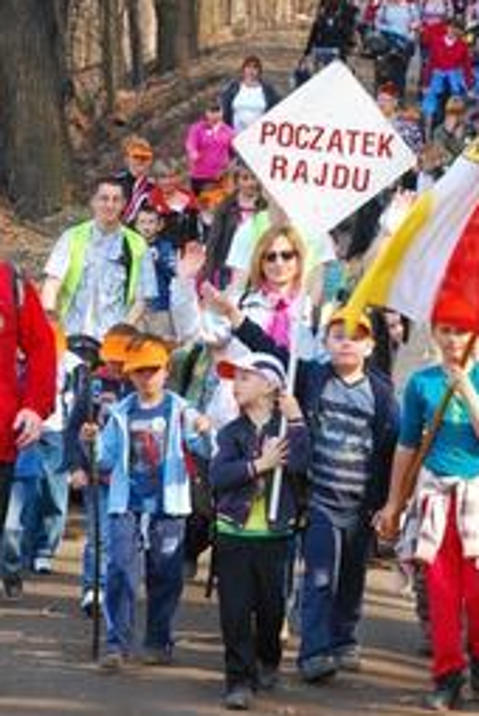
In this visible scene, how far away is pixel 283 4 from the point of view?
6229cm

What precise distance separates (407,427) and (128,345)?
134 cm

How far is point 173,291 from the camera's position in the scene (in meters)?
15.5

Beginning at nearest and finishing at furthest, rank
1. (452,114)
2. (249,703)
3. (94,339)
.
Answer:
(249,703) → (94,339) → (452,114)

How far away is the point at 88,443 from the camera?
12622mm

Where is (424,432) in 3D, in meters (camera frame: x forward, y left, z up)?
(10.75, -0.69, -0.28)

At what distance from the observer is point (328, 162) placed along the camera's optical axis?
49.6 ft

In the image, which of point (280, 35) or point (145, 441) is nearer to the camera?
point (145, 441)

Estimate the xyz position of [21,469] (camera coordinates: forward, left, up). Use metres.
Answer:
(13.51, 1.02, -0.52)

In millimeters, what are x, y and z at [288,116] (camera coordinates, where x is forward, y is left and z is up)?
(15131, -261, 1275)

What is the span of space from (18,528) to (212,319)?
1.34 meters

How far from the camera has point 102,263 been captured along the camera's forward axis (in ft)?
47.2

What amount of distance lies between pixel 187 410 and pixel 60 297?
2.39 meters

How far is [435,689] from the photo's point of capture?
1076 cm

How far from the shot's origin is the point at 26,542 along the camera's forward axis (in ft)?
44.9

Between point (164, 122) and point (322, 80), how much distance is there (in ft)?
91.5

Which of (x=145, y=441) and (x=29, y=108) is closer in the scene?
(x=145, y=441)

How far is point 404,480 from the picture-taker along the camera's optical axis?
10.8 metres

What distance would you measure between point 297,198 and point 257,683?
191 inches

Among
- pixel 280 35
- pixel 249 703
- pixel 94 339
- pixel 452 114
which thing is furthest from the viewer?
pixel 280 35

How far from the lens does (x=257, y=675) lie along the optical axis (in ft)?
35.5

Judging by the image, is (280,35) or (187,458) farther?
(280,35)

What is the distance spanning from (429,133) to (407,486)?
72.6 feet
